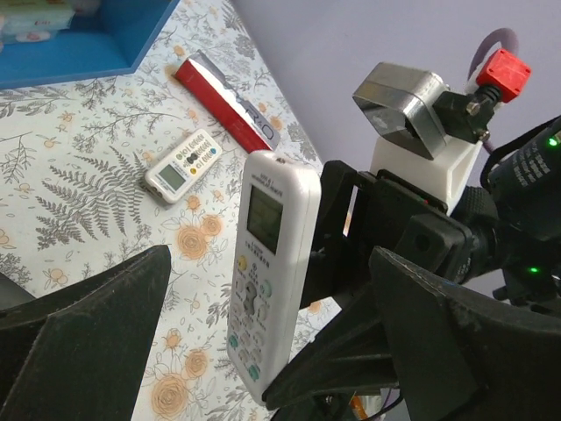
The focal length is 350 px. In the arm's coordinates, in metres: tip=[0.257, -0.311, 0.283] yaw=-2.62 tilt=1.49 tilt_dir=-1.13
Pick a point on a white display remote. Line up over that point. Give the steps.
White display remote: pixel (263, 219)
Spot straight below the gripper: (270, 255)
Error right in the image ≈ -0.005 m
Error up in the image ≈ 0.016 m
Image right, in the arm's axes = (cos(yaw), sin(yaw)) = (cos(-2.62), sin(-2.62)) = (-0.867, -0.498)
Image up, in the arm's axes = (-sin(yaw), cos(yaw)) = (0.498, -0.867)
Move = error right × image right + error up × image up = -0.005 × (-0.867, -0.498) + 0.016 × (0.498, -0.867) = (0.012, -0.011) m
Target = tip + move = (0.257, -0.311) + (0.012, -0.011) = (0.269, -0.322) m
Distance to move = √(0.012² + (-0.011)²) = 0.016 m
Already lined up (within 0.02 m)? 0.016 < 0.02, so yes
